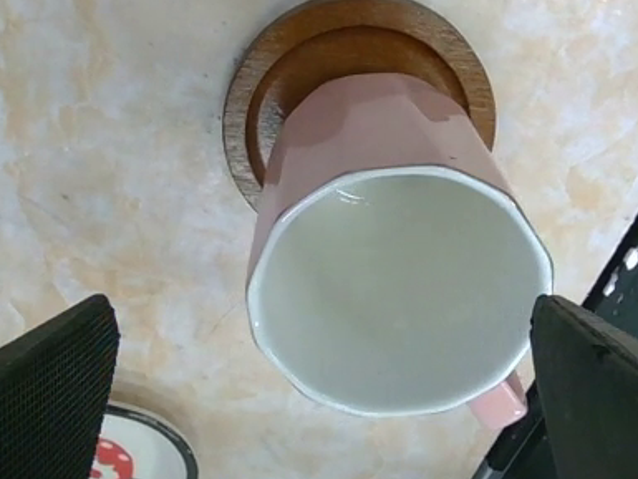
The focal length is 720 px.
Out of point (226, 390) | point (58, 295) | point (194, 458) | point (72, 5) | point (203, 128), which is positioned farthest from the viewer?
point (194, 458)

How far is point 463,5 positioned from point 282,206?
0.436 feet

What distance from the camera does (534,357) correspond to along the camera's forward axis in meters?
0.148

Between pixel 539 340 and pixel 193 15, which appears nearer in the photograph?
pixel 539 340

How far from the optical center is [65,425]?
4.67 inches

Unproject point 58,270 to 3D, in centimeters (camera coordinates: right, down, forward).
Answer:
(-12.0, 1.4, 33.1)

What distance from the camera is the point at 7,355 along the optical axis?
0.362 feet

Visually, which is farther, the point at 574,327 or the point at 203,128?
the point at 203,128

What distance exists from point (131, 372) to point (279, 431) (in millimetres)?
84

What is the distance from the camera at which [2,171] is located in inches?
11.98

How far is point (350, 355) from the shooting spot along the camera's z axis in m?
0.215

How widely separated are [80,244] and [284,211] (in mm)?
170

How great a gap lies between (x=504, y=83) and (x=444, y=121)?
0.086 m

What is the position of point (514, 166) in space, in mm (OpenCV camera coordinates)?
(84, -31, 307)

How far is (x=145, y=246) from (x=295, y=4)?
0.420 ft

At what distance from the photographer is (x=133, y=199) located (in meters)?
0.312

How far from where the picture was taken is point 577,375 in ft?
0.401

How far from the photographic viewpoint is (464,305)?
213 millimetres

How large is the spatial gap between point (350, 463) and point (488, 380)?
212mm

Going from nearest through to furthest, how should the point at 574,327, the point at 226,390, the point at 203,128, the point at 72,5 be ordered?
the point at 574,327 < the point at 72,5 < the point at 203,128 < the point at 226,390

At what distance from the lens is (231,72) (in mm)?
283

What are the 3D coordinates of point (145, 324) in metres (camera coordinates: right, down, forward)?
(-0.084, 0.041, 0.347)

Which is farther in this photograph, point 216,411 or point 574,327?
point 216,411
